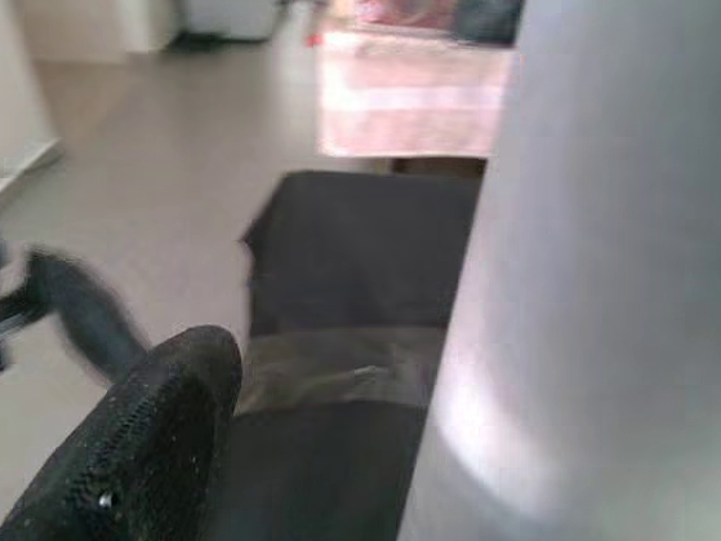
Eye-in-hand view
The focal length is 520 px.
### Need depth of pixel <363, 36> from the camera.
[A] 1.66 m [B] 0.92 m
B

### Estimate depth: pixel <164, 489>.
[A] 0.12 m [B] 0.07 m [C] 0.04 m [D] 0.22 m
B

### distance from pixel <412, 143> to pixel <213, 451>?
[A] 0.98 m [B] 1.84 m [C] 0.52 m [D] 3.44 m
A

### Can you tell how far pixel <413, 92> is from the camera?
[A] 0.45 m [B] 0.96 m
B

### please estimate depth for pixel <67, 465>
[A] 0.06 m [B] 0.09 m
A

